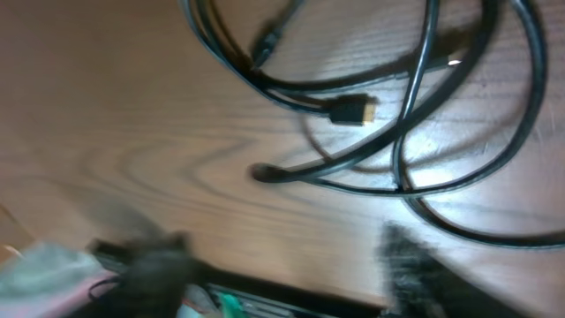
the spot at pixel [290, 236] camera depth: 29.3 cm
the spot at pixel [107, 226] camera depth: 48.8 cm
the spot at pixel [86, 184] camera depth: 43.1 cm
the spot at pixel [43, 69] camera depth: 31.6 cm
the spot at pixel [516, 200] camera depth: 17.8 cm
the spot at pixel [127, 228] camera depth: 45.6 cm
